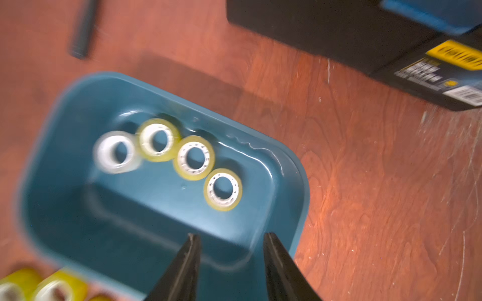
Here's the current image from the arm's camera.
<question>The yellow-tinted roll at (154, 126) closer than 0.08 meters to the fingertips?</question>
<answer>no</answer>
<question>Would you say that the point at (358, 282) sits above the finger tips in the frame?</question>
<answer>No.</answer>
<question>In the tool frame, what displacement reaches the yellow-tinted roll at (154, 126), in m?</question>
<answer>In the gripper frame, the offset from the fingertips to the yellow-tinted roll at (154, 126) is 0.096 meters left, 0.022 meters up and 0.125 meters forward.</answer>
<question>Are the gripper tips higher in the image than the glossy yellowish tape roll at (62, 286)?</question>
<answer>Yes.</answer>
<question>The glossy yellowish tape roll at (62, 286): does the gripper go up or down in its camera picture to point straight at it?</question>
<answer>Shift down, then it points at the glossy yellowish tape roll at (62, 286).</answer>
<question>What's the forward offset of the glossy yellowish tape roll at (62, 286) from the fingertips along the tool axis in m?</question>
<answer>About 0.048 meters, forward only.</answer>
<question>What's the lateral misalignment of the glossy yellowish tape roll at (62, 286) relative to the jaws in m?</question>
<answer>0.208 meters left.</answer>
